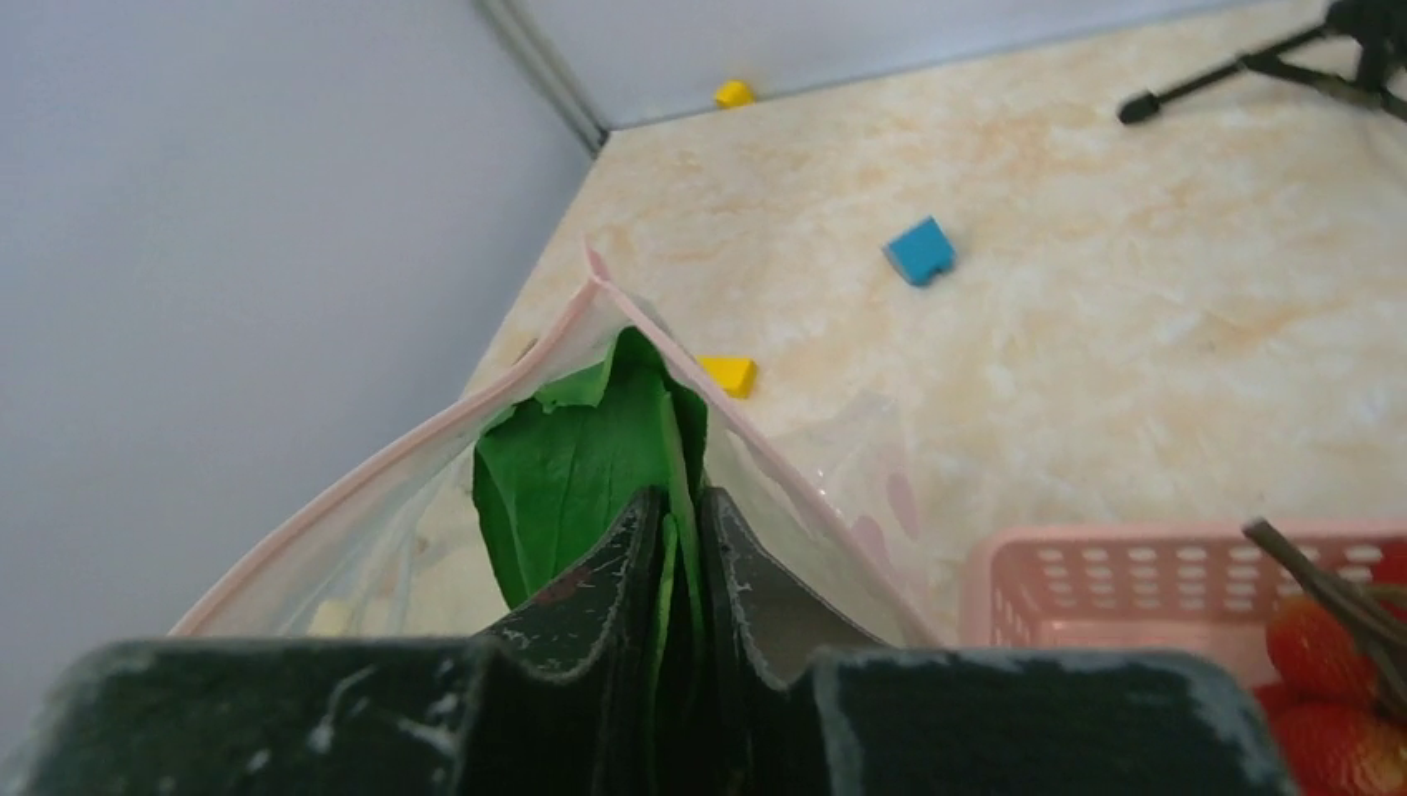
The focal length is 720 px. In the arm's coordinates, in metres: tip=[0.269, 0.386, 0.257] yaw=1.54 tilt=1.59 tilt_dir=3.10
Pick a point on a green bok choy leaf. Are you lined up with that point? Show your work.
Green bok choy leaf: at (573, 448)
Spot straight below the gripper: (684, 501)
Error right in the picture ≈ -0.019 m
Error up in the picture ≈ 0.011 m
Picture right, in the arm's axes = (cos(yaw), sin(yaw)) = (cos(1.54), sin(1.54)) = (0.031, 1.000)
Picture up, in the arm's axes = (-sin(yaw), cos(yaw)) = (-1.000, 0.031)
Move = error right × picture right + error up × picture up = -0.019 × (0.031, 1.000) + 0.011 × (-1.000, 0.031) = (-0.012, -0.019) m
New position = tip + move = (0.269, 0.386) + (-0.012, -0.019) = (0.257, 0.367) m
Length of the move = √((-0.012)² + (-0.019)²) = 0.022 m
Lined up (within 0.02 m)? 0.022 ≥ 0.02, so no
